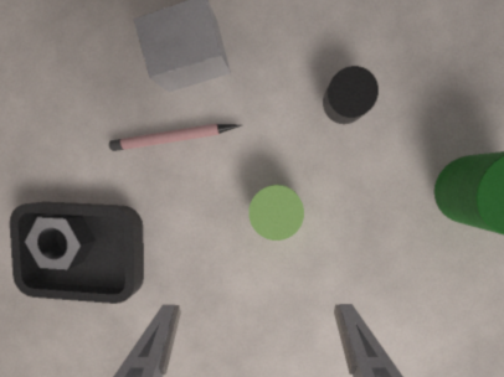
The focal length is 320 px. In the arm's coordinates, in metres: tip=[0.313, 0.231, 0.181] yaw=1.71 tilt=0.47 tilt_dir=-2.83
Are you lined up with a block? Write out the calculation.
Block: at (183, 45)
Going straight down, the gripper lands at: (271, 240)
Error right in the image ≈ -0.053 m
Error up in the image ≈ 0.133 m
Image right, in the arm's axes = (cos(yaw), sin(yaw)) = (cos(1.71), sin(1.71)) = (-0.139, 0.990)
Image up, in the arm's axes = (-sin(yaw), cos(yaw)) = (-0.990, -0.139)
Move = error right × image right + error up × image up = -0.053 × (-0.139, 0.990) + 0.133 × (-0.990, -0.139) = (-0.124, -0.071) m
Goal = tip + move = (0.313, 0.231) + (-0.124, -0.071) = (0.189, 0.160) m
Distance to move = √((-0.124)² + (-0.071)²) = 0.143 m
Lined up (within 0.02 m)? 0.143 ≥ 0.02, so no
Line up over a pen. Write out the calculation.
Pen: at (170, 137)
Going straight down, the gripper lands at: (271, 240)
Error right in the image ≈ -0.074 m
Error up in the image ≈ 0.080 m
Image right, in the arm's axes = (cos(yaw), sin(yaw)) = (cos(1.71), sin(1.71)) = (-0.139, 0.990)
Image up, in the arm's axes = (-sin(yaw), cos(yaw)) = (-0.990, -0.139)
Move = error right × image right + error up × image up = -0.074 × (-0.139, 0.990) + 0.080 × (-0.990, -0.139) = (-0.069, -0.084) m
Goal = tip + move = (0.313, 0.231) + (-0.069, -0.084) = (0.244, 0.147) m
Distance to move = √((-0.069)² + (-0.084)²) = 0.109 m
Lined up before the move (within 0.02 m)? 0.109 ≥ 0.02, so no
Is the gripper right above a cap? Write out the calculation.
Cap: at (276, 212)
Going straight down, the gripper lands at: (271, 240)
Error right in the image ≈ 0.005 m
Error up in the image ≈ 0.026 m
Image right, in the arm's axes = (cos(yaw), sin(yaw)) = (cos(1.71), sin(1.71)) = (-0.139, 0.990)
Image up, in the arm's axes = (-sin(yaw), cos(yaw)) = (-0.990, -0.139)
Move = error right × image right + error up × image up = 0.005 × (-0.139, 0.990) + 0.026 × (-0.990, -0.139) = (-0.026, 0.001) m
Goal = tip + move = (0.313, 0.231) + (-0.026, 0.001) = (0.287, 0.232) m
Distance to move = √((-0.026)² + 0.001²) = 0.026 m
Lined up (within 0.02 m)? 0.026 ≥ 0.02, so no
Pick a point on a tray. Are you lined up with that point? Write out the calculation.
Tray: at (97, 264)
Going straight down, the gripper lands at: (271, 240)
Error right in the image ≈ -0.142 m
Error up in the image ≈ -0.020 m
Image right, in the arm's axes = (cos(yaw), sin(yaw)) = (cos(1.71), sin(1.71)) = (-0.139, 0.990)
Image up, in the arm's axes = (-sin(yaw), cos(yaw)) = (-0.990, -0.139)
Move = error right × image right + error up × image up = -0.142 × (-0.139, 0.990) + (-0.020) × (-0.990, -0.139) = (0.040, -0.138) m
Goal = tip + move = (0.313, 0.231) + (0.040, -0.138) = (0.353, 0.093) m
Distance to move = √(0.040² + (-0.138)²) = 0.144 m
Lined up (within 0.02 m)? 0.144 ≥ 0.02, so no
